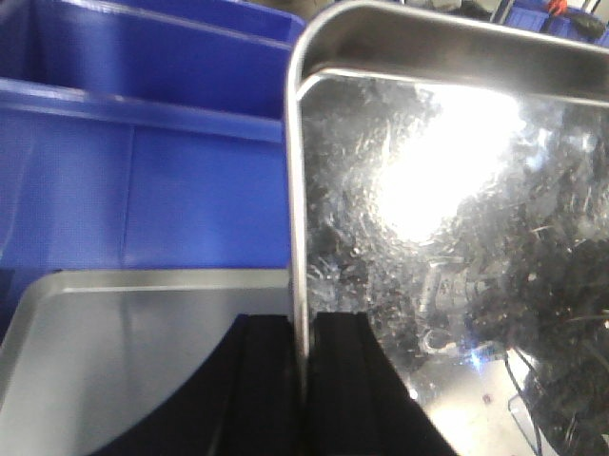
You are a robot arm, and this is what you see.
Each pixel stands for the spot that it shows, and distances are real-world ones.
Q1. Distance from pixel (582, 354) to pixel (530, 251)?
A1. 6.2 cm

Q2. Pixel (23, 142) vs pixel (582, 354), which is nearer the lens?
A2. pixel (582, 354)

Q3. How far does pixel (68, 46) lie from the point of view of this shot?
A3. 59.3 cm

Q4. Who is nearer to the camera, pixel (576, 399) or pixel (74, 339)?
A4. pixel (576, 399)

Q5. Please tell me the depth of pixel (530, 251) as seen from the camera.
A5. 18.6 cm

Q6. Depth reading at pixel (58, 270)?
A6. 40.2 cm

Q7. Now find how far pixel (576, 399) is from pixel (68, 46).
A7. 62.8 cm

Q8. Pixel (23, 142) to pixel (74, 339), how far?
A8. 15.3 cm

